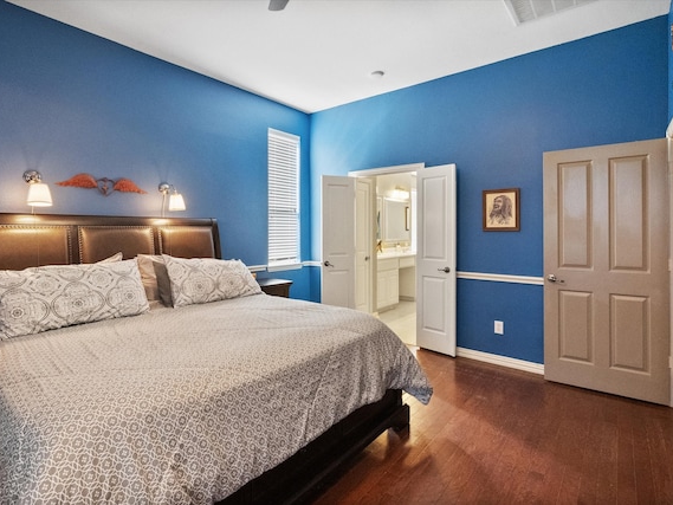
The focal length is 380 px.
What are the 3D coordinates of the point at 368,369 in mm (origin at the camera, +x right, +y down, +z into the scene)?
(176, 654, 2142)

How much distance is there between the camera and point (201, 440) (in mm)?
1330

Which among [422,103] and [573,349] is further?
[422,103]

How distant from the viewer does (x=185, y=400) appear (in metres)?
1.34

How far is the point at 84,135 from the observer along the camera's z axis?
304 cm

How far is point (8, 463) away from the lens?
116 cm

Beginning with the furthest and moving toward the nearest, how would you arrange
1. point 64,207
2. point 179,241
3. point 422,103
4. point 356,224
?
point 356,224
point 422,103
point 179,241
point 64,207

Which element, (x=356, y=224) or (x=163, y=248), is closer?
(x=163, y=248)

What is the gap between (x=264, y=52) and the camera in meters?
3.47

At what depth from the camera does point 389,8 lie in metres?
2.84

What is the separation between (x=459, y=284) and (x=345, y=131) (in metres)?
2.40

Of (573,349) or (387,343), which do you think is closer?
(387,343)

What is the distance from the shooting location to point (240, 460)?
56.5 inches

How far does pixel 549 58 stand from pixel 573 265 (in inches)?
74.1

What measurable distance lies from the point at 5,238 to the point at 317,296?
3.55 meters

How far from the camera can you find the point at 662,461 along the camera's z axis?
2.25 metres

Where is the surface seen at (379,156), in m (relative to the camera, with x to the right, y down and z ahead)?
(0.52, -1.17, 4.69)

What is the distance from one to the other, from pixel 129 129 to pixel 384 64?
248cm

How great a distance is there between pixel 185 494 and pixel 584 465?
218cm

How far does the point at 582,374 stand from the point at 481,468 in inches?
67.2

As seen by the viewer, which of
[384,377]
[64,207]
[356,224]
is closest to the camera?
[384,377]

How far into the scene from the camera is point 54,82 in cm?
287

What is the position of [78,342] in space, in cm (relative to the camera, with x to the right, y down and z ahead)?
(-129, 45, 186)
